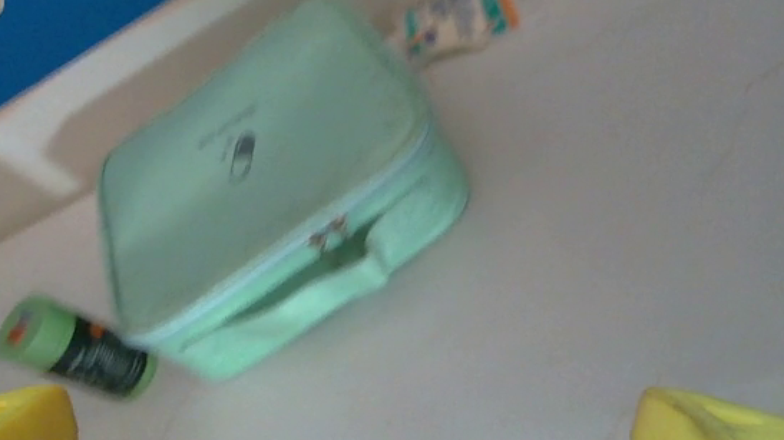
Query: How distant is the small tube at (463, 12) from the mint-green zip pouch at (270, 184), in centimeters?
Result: 24.7cm.
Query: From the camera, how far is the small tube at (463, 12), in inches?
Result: 19.2in.
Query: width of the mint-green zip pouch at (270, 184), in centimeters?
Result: 24.7cm.
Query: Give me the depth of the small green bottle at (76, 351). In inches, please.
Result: 15.6in.
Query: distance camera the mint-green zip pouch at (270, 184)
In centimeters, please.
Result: 37.3cm.
